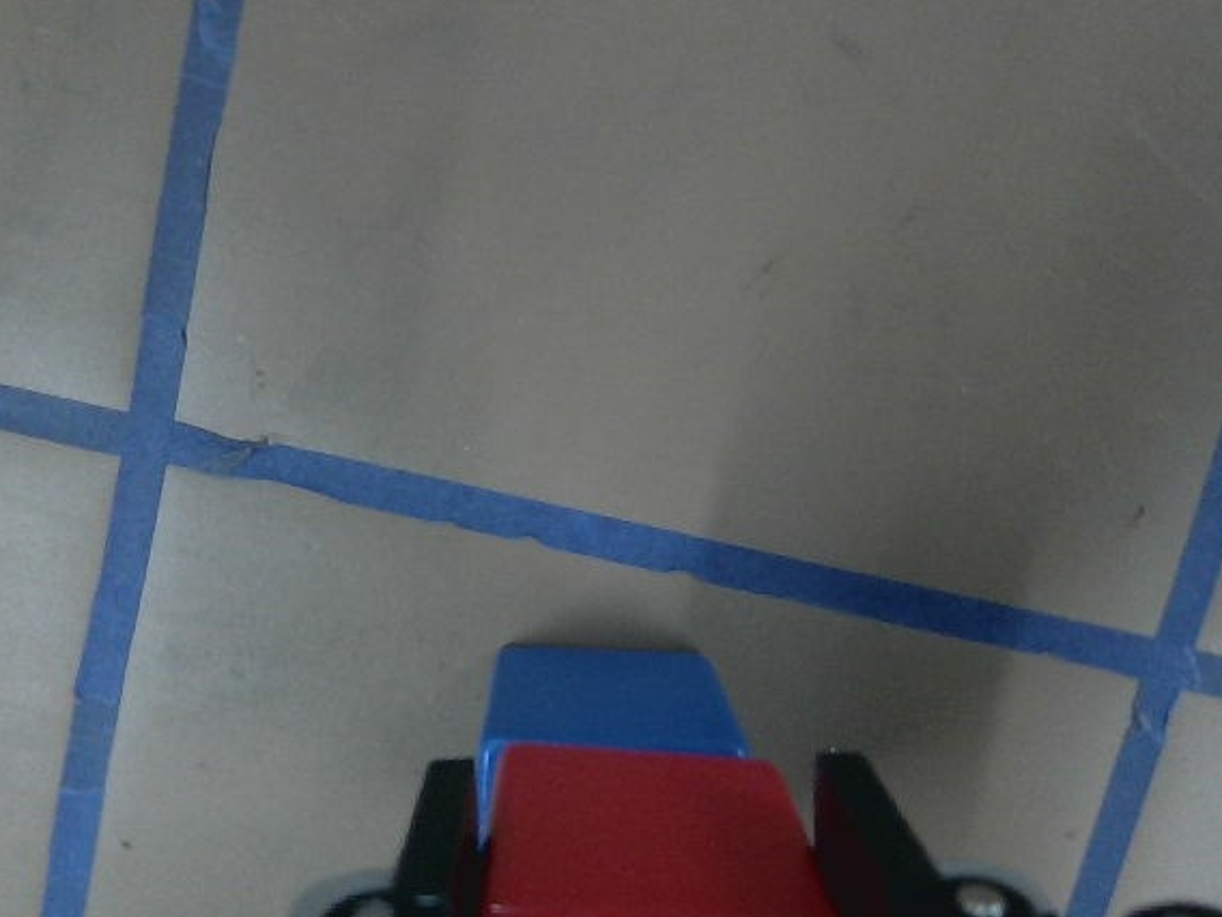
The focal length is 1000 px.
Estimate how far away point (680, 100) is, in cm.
21.1
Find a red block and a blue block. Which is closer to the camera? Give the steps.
Red block: pixel (631, 857), depth ≈ 14.5 cm
Blue block: pixel (553, 696), depth ≈ 19.9 cm
Comparison: 14.5 < 19.9
Closer: red block
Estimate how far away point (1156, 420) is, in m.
0.223
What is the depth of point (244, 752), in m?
0.229
